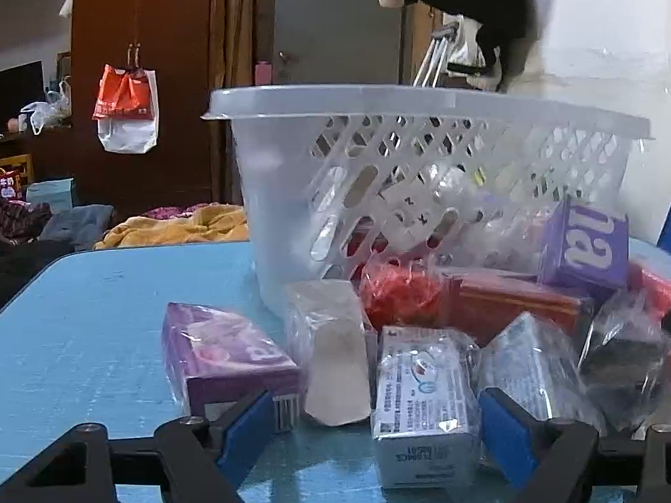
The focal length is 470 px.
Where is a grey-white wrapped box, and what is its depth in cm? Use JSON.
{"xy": [425, 411], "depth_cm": 14.0}
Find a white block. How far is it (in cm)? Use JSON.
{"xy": [334, 354], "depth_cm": 17.3}
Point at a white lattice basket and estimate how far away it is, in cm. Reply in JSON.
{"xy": [425, 173], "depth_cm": 23.6}
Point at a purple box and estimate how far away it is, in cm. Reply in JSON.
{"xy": [222, 354], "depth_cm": 16.5}
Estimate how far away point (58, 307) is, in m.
0.267
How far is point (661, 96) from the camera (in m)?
0.777
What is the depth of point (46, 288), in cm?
29.4
